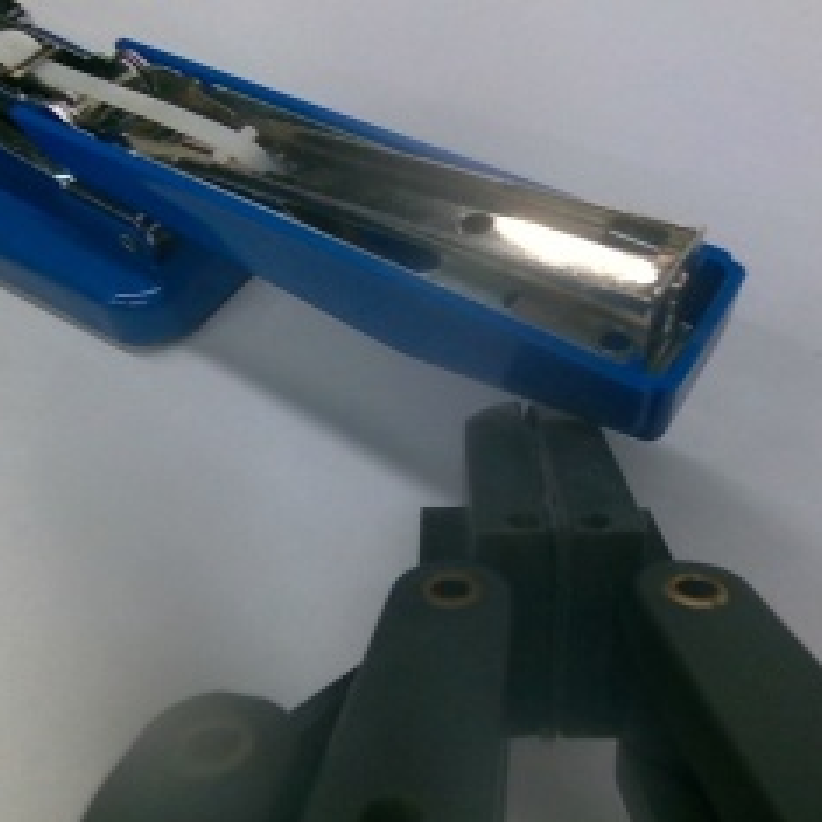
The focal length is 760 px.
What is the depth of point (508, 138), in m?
0.165
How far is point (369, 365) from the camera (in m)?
0.132
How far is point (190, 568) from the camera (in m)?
0.113
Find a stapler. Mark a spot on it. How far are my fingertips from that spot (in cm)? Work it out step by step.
Where the fingertips would meet: pixel (517, 463), depth ≈ 11.2 cm
Stapler: pixel (117, 176), depth ≈ 12.0 cm
Ahead = object depth - fingertip depth = 12.0 - 11.2 = 0.8 cm
Right of the fingertips ≈ -6.3 cm
Down from the fingertips ≈ -4.5 cm
Total distance = sqrt(ahead^2 + right^2 + down^2) = sqrt(0.8^2 + (-6.3)^2 + (-4.5)^2) = 7.8 cm
